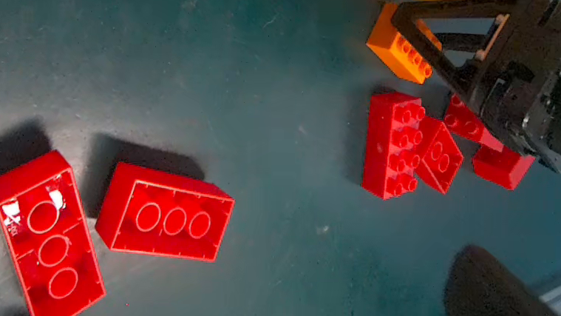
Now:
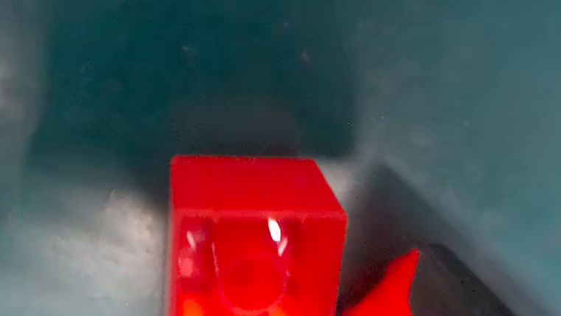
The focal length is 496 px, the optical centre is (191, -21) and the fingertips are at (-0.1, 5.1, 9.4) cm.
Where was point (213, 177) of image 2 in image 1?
[10, 180]
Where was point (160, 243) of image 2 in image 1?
out of view
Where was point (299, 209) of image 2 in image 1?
[52, 175]
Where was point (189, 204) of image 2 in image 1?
[2, 199]
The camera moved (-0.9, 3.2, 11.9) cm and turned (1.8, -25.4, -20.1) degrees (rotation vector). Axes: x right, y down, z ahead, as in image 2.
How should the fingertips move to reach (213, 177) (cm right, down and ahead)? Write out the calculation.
In image 1: (10, 180)
Lens distortion: small, but non-square pixels can throw off triangulation
Estimated depth ≈ 10.2 cm
Right of the camera ≈ 0.5 cm
Down from the camera ≈ 3.8 cm
Offset = (right, down, depth) − fingertips = (0.5, 3.8, 10.2) − (-0.1, 5.1, 9.4) = (0.6, -1.3, 0.8) cm
Would the fingertips close on that exact spot? maybe
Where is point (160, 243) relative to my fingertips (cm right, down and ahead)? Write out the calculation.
In image 1: out of view, so can't triangulate
Estimated depth ≈ 11.4 cm
Right of the camera ≈ -0.7 cm
Down from the camera ≈ 5.6 cm
Offset = (right, down, depth) − fingertips = (-0.7, 5.6, 11.4) − (-0.1, 5.1, 9.4) = (-0.6, 0.5, 2.0) cm
Would the fingertips close on that exact spot? no
